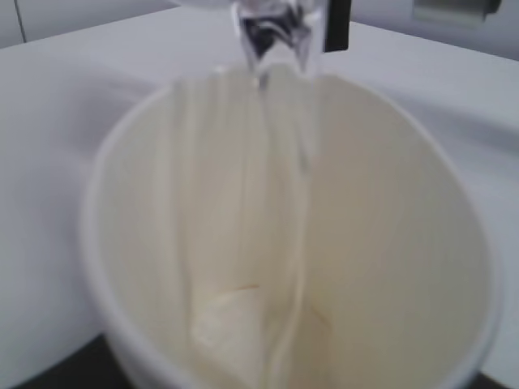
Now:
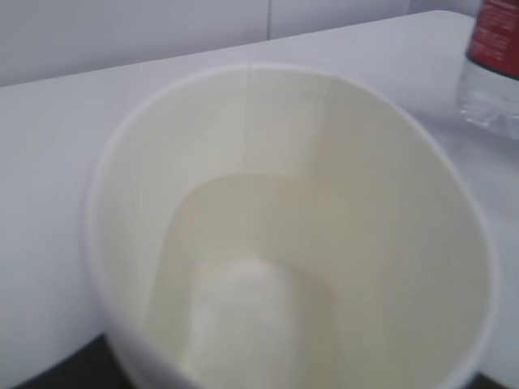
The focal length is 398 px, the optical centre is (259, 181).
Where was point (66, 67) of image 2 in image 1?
out of view
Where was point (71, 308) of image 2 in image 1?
out of view
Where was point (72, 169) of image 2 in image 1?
out of view
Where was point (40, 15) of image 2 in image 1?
out of view
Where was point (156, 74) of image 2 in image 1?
out of view
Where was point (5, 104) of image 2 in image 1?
out of view
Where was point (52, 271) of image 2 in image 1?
out of view
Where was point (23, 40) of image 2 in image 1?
out of view
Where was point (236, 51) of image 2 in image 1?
out of view
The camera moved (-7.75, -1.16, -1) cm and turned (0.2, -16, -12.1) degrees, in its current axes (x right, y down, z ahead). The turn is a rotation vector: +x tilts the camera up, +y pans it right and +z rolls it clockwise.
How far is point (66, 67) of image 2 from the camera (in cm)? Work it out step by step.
Same point in image 1: out of view, so can't triangulate
Estimated depth ≈ 33.7 cm
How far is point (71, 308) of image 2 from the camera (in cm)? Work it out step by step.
Same point in image 1: out of view, so can't triangulate
Estimated depth ≈ 15.8 cm
